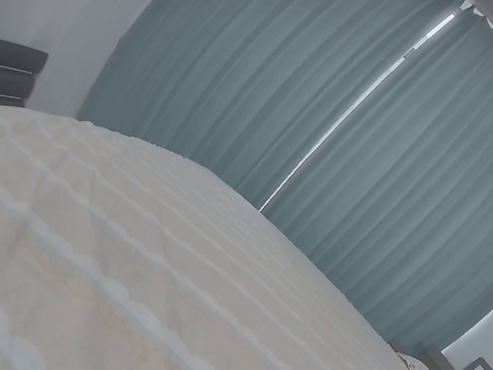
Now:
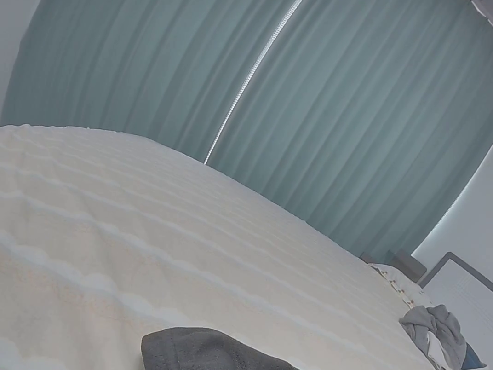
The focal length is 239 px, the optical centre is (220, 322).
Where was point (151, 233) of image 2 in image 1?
[174, 306]
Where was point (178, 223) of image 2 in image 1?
[213, 293]
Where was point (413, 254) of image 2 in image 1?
[444, 351]
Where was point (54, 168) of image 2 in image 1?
[91, 182]
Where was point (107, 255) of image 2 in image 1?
[99, 340]
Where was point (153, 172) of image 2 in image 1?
[205, 212]
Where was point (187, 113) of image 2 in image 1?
[258, 155]
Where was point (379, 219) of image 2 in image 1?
[419, 307]
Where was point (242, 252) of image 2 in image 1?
[278, 345]
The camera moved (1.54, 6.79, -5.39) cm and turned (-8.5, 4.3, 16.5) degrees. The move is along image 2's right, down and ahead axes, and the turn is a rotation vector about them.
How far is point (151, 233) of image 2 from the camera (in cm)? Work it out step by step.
In image 1: (174, 306)
Lens distortion: too large to triangulate
Depth by eye ≈ 24.3 cm
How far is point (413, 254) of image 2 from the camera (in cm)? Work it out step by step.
In image 1: (444, 351)
Lens distortion: too large to triangulate
Depth by eye ≈ 155.4 cm
